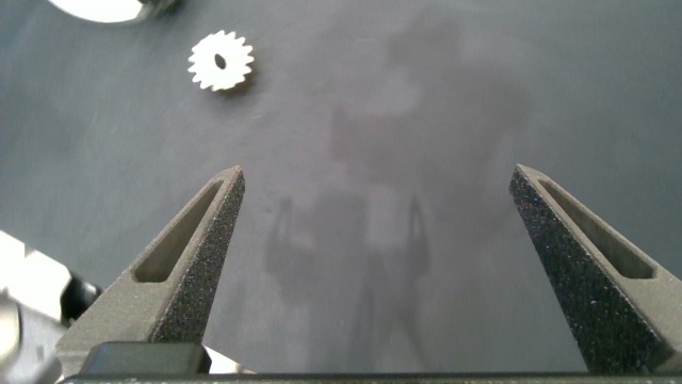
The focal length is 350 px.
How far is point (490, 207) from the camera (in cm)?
28.1
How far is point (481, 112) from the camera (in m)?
0.281
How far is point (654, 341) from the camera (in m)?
0.066
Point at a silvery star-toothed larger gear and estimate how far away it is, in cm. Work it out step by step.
Location: (221, 59)
Endpoints: (189, 60), (253, 60)
Span in the image = 253 - 189 = 64 px
Real span ≈ 4.6 cm
Distance from the camera = focal length * real span / span in the image = 350 * 4.6 / 64 = 25.2 cm
